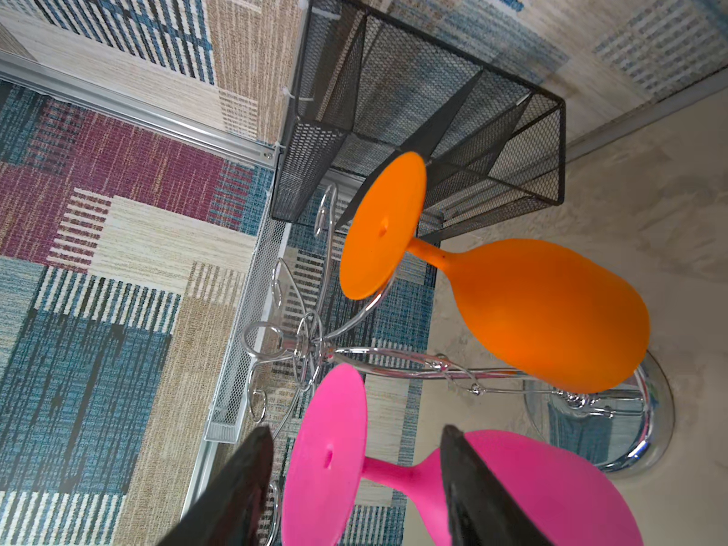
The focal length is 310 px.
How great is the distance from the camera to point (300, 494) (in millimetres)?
142

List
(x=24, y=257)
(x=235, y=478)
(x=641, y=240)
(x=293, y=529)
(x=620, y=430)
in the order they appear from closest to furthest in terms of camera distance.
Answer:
1. (x=235, y=478)
2. (x=293, y=529)
3. (x=620, y=430)
4. (x=641, y=240)
5. (x=24, y=257)

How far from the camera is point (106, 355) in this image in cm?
52.0

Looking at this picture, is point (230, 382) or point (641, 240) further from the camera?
point (230, 382)

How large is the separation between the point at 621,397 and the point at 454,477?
0.324 metres

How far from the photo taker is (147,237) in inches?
22.11

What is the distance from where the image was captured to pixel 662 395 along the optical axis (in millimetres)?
285

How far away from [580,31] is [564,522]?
40.0 cm

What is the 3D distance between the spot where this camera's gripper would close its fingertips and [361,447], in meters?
0.024

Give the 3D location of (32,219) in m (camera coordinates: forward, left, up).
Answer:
(0.502, 0.564, 0.085)

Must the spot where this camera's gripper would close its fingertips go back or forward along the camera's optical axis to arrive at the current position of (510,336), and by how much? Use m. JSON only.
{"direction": "forward", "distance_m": 0.085}

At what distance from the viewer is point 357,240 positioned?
0.178 metres

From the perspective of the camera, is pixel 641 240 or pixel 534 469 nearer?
pixel 534 469

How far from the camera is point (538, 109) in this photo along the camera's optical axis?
0.383 metres

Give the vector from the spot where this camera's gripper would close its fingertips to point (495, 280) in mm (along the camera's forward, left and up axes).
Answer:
(80, -78, 46)

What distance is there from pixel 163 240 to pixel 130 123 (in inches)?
8.68

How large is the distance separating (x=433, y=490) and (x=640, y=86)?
0.458 meters

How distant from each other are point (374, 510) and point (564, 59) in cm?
79.4

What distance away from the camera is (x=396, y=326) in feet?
2.373

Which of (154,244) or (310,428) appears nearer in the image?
(310,428)

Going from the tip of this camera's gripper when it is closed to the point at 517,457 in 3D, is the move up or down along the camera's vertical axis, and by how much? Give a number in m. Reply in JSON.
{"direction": "down", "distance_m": 0.041}

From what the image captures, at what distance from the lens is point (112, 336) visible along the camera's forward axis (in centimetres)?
52.6

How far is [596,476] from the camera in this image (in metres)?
0.174

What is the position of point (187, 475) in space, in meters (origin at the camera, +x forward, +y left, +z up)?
(0.547, 0.319, -0.341)

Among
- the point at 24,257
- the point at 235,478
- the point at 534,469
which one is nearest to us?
the point at 235,478

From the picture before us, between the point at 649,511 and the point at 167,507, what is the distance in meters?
0.674

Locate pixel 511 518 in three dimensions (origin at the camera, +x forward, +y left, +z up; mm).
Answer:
(63, -29, -46)
